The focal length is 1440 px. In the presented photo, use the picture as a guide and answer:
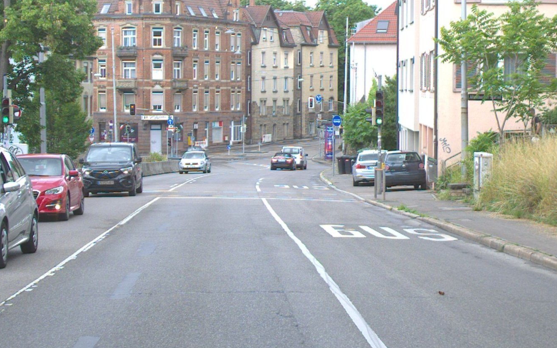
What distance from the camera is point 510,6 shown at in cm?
4820

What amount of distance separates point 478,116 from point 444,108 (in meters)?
8.90

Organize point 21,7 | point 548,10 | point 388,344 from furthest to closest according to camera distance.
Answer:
1. point 21,7
2. point 548,10
3. point 388,344

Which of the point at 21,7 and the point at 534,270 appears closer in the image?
the point at 534,270

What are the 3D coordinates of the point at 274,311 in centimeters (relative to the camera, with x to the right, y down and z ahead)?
(-4, 129, 1360)

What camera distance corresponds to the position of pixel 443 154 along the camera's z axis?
174 ft

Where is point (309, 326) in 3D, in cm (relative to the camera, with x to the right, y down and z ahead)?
(26, 130, 1235)

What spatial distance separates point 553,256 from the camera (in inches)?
804

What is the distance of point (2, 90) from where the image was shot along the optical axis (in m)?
60.2

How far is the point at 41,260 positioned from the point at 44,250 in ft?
5.58

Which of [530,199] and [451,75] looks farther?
[451,75]

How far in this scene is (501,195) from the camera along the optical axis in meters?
35.6

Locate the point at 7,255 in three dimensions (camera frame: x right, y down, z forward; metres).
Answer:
(-3.51, 1.05, 18.65)

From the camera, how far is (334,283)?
1630cm

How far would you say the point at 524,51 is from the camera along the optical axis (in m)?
42.8

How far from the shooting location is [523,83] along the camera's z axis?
40.0 meters

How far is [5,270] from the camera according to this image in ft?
60.1

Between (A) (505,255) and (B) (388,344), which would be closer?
(B) (388,344)

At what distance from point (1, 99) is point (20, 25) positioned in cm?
316

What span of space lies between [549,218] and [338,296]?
49.3 ft

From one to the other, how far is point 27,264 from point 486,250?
792 cm

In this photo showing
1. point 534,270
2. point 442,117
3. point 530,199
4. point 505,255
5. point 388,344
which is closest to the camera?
point 388,344

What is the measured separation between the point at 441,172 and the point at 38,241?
93.3 ft
